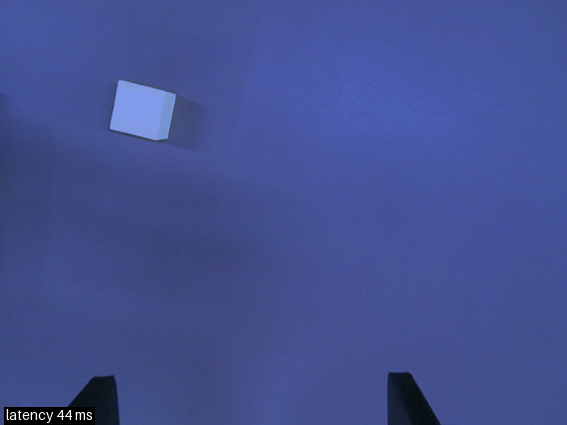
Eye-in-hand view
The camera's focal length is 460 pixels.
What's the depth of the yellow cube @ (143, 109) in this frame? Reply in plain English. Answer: From where the picture was taken, the yellow cube @ (143, 109) is about 571mm away.
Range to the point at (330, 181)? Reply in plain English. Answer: The point at (330, 181) sits 648mm from the camera.
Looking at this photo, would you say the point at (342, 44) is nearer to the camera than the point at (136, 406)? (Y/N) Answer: Y
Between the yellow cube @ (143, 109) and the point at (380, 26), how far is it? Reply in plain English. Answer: In the real scene, the point at (380, 26) and the yellow cube @ (143, 109) are separated by 329mm, point to point.
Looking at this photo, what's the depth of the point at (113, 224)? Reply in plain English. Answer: The distance between the lens and the point at (113, 224) is 658mm.
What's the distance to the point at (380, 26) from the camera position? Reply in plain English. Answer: The range from the camera to the point at (380, 26) is 611mm.
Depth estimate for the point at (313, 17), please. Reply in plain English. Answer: The point at (313, 17) lies at roughly 609mm from the camera.
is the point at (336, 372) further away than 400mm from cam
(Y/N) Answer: Y
